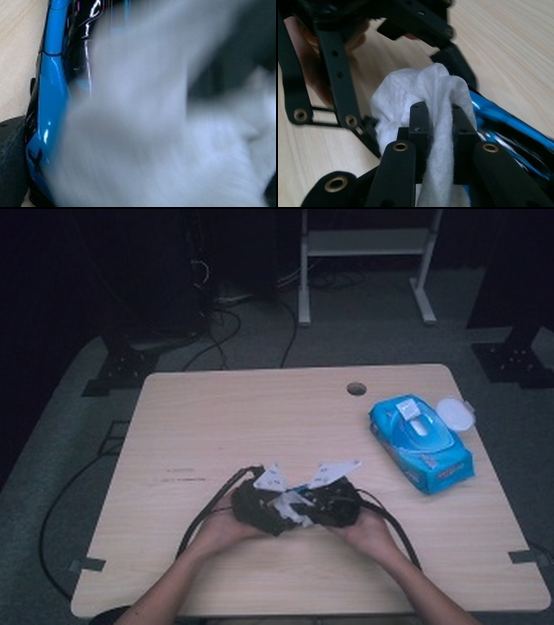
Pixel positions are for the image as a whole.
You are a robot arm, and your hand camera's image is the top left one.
distance from camera to the toy car at (62, 82)?
[A] 9 cm [B] 6 cm [C] 12 cm
Answer: A
Tell me the distance between the camera and the spot at (163, 12).
[A] 11 cm [B] 7 cm [C] 32 cm [D] 19 cm
Answer: B
Camera-to-spot at (50, 139) range?
[A] 12 cm [B] 8 cm [C] 17 cm
Answer: B
From the camera, how far is the spot at (182, 45)?
[A] 11 cm [B] 19 cm [C] 6 cm [D] 34 cm
Answer: C
How far into the scene is the spot at (88, 180), counting from the camera?
[A] 9 cm [B] 6 cm
Answer: B
depth from camera for the spot at (226, 82)
[A] 6 cm [B] 13 cm
Answer: A
please estimate depth for the spot at (82, 199)
[A] 4 cm [B] 3 cm [C] 10 cm [D] 6 cm
Answer: D
How far is the spot at (207, 102) from me, looking through this camera?
[A] 6 cm [B] 10 cm
Answer: A
